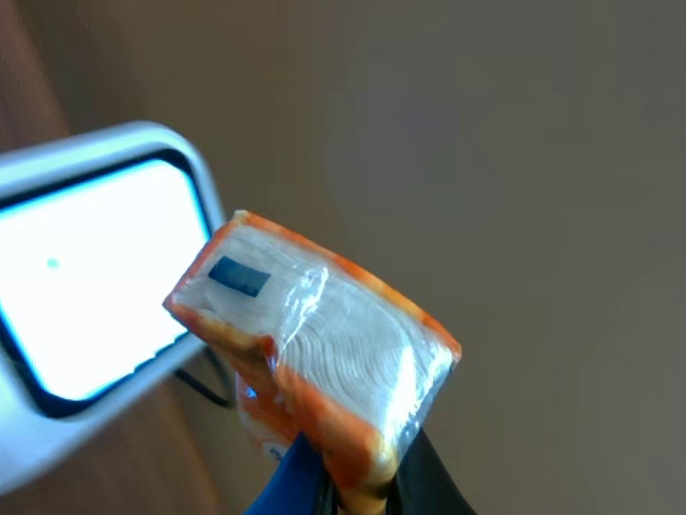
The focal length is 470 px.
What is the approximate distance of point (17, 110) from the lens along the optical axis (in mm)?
214

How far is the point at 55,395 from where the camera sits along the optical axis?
146mm

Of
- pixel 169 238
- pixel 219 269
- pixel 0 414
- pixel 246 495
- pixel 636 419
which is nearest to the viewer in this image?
pixel 219 269

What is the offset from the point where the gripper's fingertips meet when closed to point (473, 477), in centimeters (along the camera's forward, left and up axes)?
(20.7, -8.3, -11.0)

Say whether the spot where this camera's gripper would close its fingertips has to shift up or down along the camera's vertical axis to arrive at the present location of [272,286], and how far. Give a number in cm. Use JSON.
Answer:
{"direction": "up", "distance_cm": 3.0}

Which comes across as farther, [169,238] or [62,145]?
[169,238]

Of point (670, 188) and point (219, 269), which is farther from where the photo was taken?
point (670, 188)

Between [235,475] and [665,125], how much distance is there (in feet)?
1.150

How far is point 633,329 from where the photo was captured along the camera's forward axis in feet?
0.772

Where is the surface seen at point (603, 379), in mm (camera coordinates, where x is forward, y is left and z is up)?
(251, -146, -68)

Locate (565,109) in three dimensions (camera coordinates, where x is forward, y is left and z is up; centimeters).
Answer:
(19.9, -9.8, 6.5)

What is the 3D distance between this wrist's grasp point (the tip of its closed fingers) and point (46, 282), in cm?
10.7

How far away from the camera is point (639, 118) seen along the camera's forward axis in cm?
19.4

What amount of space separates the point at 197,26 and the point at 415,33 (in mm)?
100

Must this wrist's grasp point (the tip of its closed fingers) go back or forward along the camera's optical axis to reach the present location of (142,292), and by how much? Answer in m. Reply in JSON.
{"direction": "forward", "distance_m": 0.074}

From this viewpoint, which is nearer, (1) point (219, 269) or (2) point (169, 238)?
(1) point (219, 269)

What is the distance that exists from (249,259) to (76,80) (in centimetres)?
22.2

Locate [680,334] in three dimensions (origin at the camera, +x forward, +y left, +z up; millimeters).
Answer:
(230, -174, -39)

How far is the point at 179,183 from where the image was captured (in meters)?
0.181

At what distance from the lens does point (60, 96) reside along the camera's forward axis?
0.237 meters

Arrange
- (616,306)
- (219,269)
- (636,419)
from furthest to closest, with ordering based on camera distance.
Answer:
(636,419) → (616,306) → (219,269)

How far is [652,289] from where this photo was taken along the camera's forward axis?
22.4 centimetres

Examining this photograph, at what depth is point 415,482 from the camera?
6.2 cm

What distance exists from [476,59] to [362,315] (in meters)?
0.162

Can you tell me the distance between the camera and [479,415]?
0.279 metres

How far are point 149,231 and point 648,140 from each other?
21.0cm

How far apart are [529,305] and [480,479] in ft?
0.446
